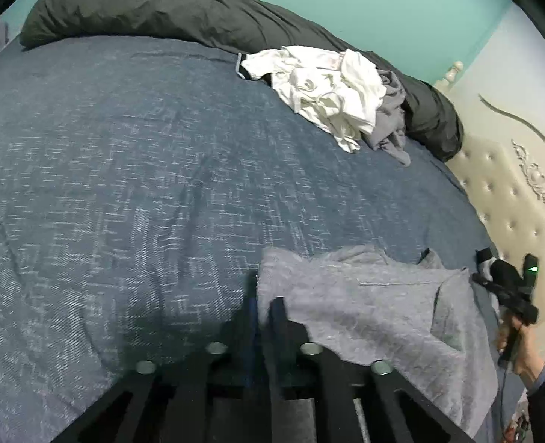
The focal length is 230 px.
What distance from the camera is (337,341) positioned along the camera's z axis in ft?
0.457

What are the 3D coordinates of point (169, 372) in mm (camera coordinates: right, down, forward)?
(-35, 50, 60)

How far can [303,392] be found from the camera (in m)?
0.061

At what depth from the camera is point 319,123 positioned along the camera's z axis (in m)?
0.406

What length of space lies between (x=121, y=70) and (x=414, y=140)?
101.9 centimetres

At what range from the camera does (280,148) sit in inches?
11.61

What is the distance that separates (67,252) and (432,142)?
1139mm

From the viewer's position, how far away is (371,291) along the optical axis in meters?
0.192

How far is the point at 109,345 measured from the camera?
91 mm

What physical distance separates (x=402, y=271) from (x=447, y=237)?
33.9 cm

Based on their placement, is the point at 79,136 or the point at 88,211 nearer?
the point at 88,211

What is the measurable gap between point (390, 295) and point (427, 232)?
267 mm

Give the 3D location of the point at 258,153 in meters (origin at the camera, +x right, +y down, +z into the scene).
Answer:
(-0.016, -0.080, 0.264)

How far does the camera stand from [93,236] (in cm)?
12.2

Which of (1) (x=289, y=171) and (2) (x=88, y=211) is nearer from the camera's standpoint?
(2) (x=88, y=211)

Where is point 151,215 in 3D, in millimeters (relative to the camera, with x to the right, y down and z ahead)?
(-87, -5, 153)

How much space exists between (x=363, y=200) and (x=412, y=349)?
219 mm

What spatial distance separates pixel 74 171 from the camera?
0.138m

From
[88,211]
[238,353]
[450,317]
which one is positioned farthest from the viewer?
[450,317]

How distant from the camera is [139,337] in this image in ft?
0.339

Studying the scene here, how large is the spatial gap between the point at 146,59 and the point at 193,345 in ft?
1.486

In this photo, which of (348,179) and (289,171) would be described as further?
(348,179)

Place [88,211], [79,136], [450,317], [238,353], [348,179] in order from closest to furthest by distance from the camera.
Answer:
[238,353], [88,211], [79,136], [450,317], [348,179]
